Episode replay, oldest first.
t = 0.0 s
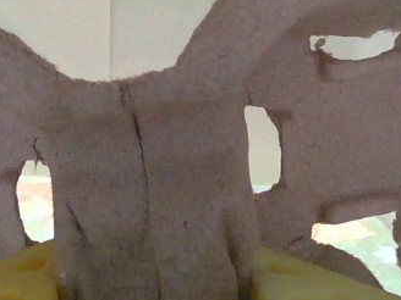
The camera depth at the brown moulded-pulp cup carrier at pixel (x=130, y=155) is 6.7 cm.
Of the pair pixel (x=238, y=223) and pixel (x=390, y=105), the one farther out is pixel (x=390, y=105).
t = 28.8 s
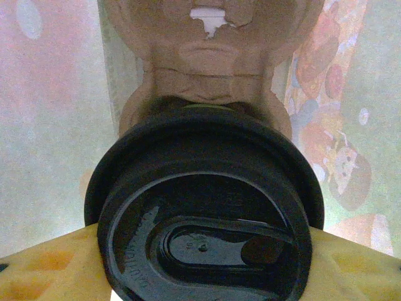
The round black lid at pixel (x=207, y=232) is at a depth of 7.8 cm.
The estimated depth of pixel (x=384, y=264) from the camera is 6.7 cm.
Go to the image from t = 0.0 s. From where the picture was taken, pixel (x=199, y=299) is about 7.2 cm away.
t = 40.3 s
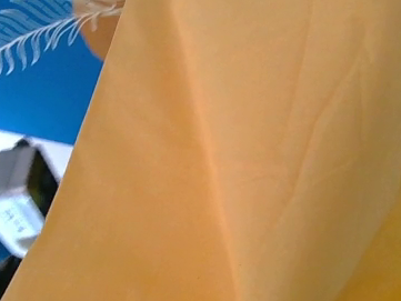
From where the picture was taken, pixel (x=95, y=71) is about 71.4 cm away.
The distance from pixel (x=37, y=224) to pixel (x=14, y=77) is 46.4 cm.
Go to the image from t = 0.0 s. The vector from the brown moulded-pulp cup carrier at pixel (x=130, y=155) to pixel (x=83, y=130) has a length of 0.8 cm.
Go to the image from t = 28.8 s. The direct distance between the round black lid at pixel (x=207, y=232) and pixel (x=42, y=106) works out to 15.5 cm.
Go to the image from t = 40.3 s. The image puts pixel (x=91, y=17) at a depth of 69.0 cm.
